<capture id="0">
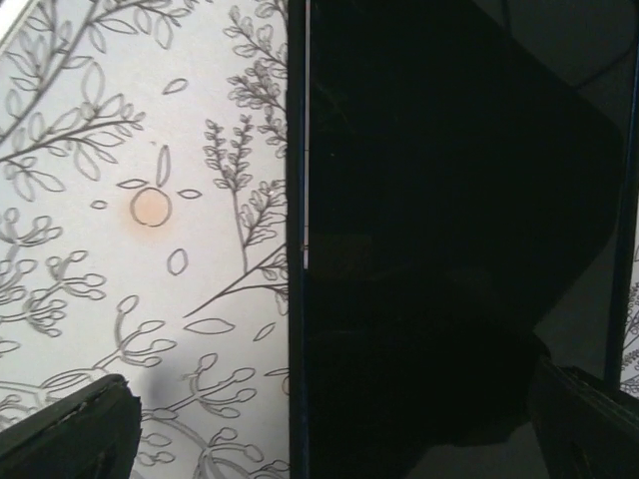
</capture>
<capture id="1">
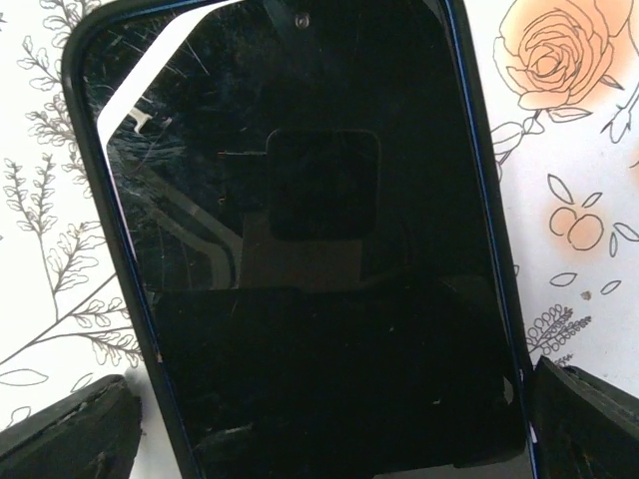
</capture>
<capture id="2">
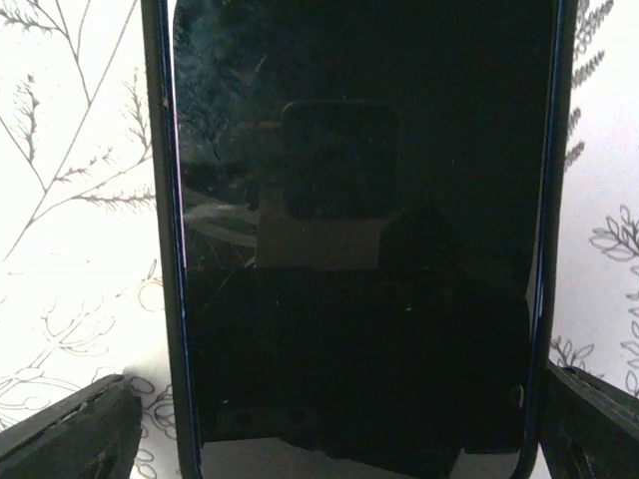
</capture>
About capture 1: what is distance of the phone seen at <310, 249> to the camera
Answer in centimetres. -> 9.2 cm
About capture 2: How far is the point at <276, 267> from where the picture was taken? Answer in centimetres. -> 8.7 cm
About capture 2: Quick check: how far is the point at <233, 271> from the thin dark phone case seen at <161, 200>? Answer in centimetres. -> 2.1 cm
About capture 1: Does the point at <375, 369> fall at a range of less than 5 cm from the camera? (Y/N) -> N
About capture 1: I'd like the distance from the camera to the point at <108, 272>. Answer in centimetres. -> 9.5 cm
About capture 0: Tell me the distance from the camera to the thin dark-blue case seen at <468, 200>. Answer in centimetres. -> 9.9 cm
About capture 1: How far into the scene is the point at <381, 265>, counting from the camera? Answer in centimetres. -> 9.4 cm
